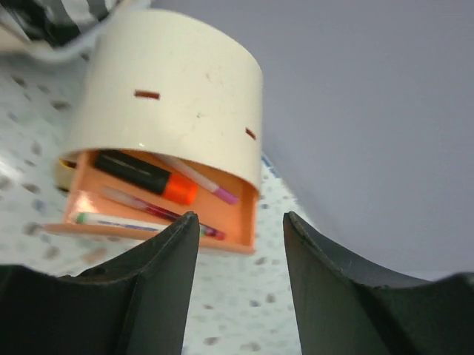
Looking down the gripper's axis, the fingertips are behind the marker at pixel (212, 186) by 12.9cm.
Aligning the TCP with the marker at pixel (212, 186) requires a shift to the left.
